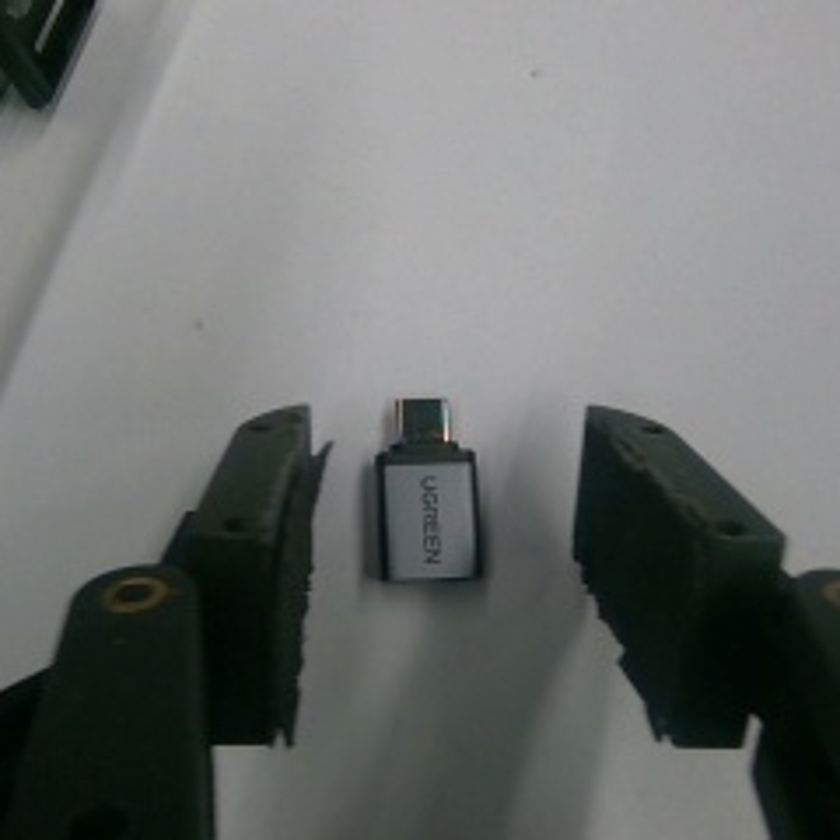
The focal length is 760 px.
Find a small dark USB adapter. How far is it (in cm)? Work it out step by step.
Position in the image: (425, 467)
Endpoints: (422, 399), (432, 577)
Span in pixels = √((432 - 422)² + (577 - 399)²) = 178 px
Real span ≈ 2.6 cm
Depth = focal length · real span / span in pixels = 760 · 2.6 / 178 = 11.1 cm
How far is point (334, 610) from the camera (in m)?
0.110
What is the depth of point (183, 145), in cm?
12.8
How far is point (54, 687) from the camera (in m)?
0.054
